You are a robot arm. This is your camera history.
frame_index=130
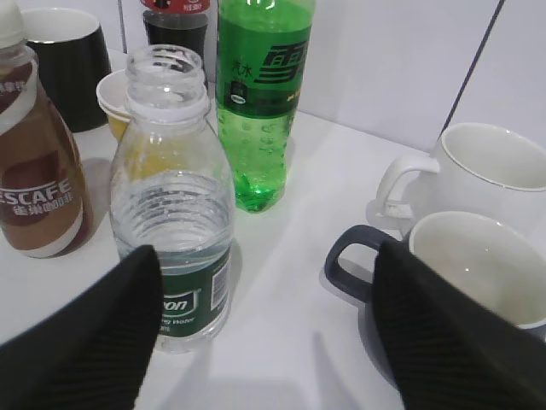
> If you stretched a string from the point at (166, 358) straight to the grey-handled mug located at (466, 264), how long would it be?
Approximately 0.179 m.
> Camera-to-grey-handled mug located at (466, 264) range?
Approximately 0.244 m.
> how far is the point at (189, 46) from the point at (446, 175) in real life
Approximately 0.257 m.
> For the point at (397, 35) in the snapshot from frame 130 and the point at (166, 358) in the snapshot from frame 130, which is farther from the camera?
The point at (397, 35) in the snapshot from frame 130.
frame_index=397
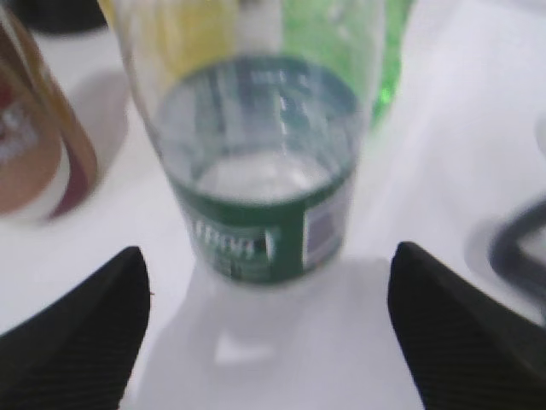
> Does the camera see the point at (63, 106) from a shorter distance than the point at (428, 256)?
No.
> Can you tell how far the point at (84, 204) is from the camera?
Approximately 0.183 m.
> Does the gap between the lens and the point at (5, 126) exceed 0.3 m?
No.
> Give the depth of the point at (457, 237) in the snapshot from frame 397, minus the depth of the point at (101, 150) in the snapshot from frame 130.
-0.206 m.
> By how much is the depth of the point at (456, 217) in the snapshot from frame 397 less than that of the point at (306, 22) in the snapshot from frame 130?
0.074 m.
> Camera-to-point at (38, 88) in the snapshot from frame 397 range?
Approximately 0.158 m.
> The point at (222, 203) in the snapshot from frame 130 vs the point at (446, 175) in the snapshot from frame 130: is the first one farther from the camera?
No.
